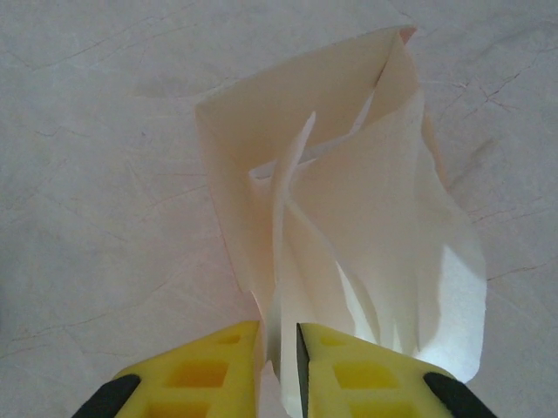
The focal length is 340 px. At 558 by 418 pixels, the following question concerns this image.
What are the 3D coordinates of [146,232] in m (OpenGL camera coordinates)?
(-0.070, -0.012, -0.185)

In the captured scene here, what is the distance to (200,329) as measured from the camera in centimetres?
18.1

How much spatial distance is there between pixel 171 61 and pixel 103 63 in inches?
1.53

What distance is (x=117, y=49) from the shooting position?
0.19 meters

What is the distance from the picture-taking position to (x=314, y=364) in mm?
67

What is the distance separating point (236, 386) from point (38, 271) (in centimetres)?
17.5

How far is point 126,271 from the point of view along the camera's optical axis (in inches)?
7.25

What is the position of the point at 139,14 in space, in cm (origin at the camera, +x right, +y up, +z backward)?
(-7.7, 11.1, -19.3)

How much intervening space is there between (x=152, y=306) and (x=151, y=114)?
0.344ft

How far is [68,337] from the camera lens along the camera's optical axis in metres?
0.18

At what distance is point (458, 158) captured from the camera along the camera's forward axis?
7.18 inches

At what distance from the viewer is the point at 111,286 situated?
0.18m

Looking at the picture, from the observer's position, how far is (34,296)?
0.607ft

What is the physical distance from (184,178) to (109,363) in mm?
107

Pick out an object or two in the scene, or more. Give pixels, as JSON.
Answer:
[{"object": "white coffee filter", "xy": [349, 218]}]
